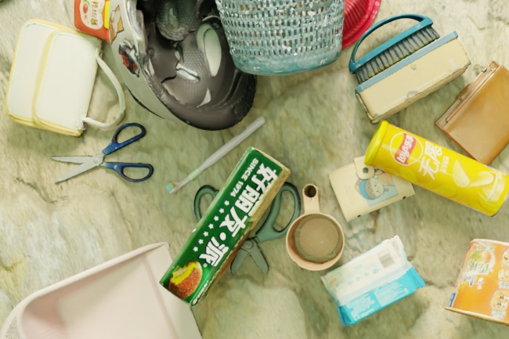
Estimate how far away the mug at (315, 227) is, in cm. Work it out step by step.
Opposite edges: (315, 184), (315, 271)
Real size parallel to the image plane ≈ 12.9 cm
Size in pixels = 271 - 184 = 87 px
Focal length ≈ 720 px
Depth = focal length · real size / size in pixels = 720 · 12.9 / 87 = 106.8 cm
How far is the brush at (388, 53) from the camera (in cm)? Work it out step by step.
Opposite edges: (348, 68), (431, 19)
Real size parallel to the image plane ≈ 14.4 cm
Size in pixels = √((431 - 348)² + (68 - 19)²) = 96 px
Depth = focal length · real size / size in pixels = 720 · 14.4 / 96 = 108.0 cm
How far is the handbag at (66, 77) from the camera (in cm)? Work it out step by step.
Opposite edges: (6, 96), (125, 96)
Real size parallel to the image plane ≈ 18.4 cm
Size in pixels = 125 - 6 = 119 px
Depth = focal length · real size / size in pixels = 720 · 18.4 / 119 = 111.3 cm
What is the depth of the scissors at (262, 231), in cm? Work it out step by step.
Opposite edges: (193, 210), (301, 210)
Real size parallel to the image plane ≈ 16.8 cm
Size in pixels = 301 - 193 = 108 px
Depth = focal length · real size / size in pixels = 720 · 16.8 / 108 = 112.0 cm
